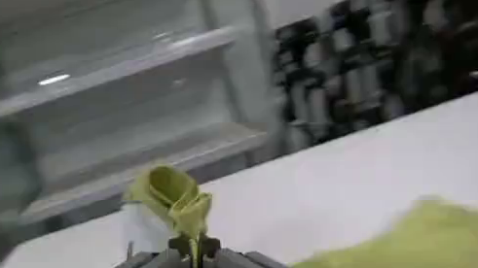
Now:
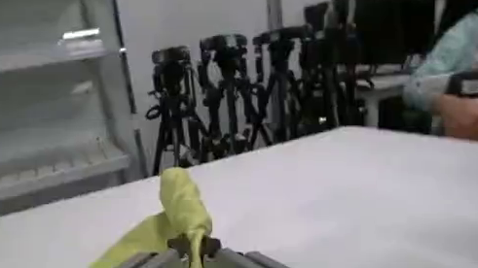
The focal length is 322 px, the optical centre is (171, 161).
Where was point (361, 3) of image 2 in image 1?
out of view
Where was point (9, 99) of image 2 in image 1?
[151, 93]
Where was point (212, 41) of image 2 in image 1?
[341, 6]
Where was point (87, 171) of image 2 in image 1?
[237, 149]
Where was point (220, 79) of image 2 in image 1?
[350, 45]
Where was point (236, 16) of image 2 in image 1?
out of view
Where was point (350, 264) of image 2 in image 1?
out of view
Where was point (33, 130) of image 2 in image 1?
[173, 118]
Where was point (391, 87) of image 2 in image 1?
out of view
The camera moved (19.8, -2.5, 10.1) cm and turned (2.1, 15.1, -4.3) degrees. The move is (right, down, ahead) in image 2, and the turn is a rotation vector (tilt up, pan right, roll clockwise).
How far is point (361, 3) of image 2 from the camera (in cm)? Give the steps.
Same point in image 1: out of view, so can't triangulate
Depth by eye: about 153.7 cm
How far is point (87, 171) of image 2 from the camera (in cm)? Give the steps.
Same point in image 1: (237, 149)
Lens distortion: small
Corrected for the turn = (237, 149) rotated by (-2.1, -15.1, 4.3) degrees = (152, 163)
Shift in x = 152 - 87 = 65 px
Pixels from centre = 152 - 171 = -19 px
Depth = (focal length * move right - pixels from centre * move ahead) / shift = (322 * 19.8 - (-19) * 10.1) / 65 = (6375.6 - (-191.9)) / 65 = 6567.5 / 65 = 101.0 cm
